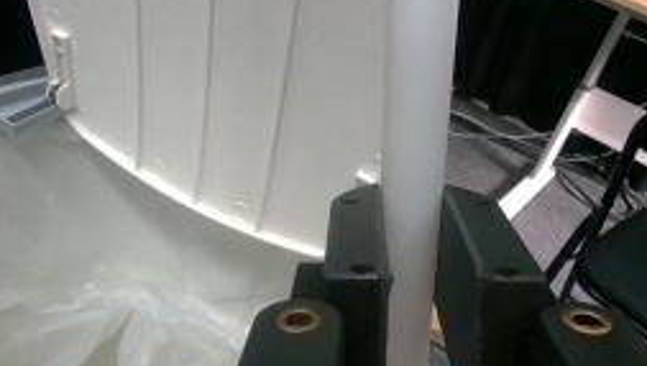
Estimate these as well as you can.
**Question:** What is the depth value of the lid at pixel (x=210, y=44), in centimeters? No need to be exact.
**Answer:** roughly 21 centimeters

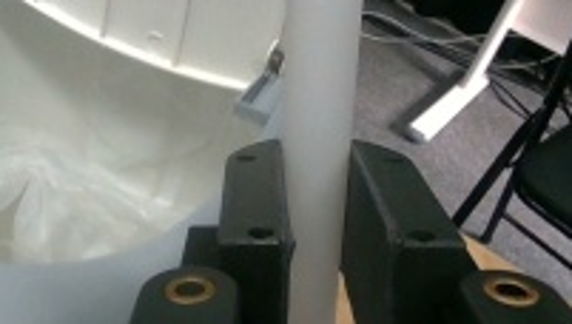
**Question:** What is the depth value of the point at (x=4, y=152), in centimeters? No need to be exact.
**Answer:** roughly 31 centimeters

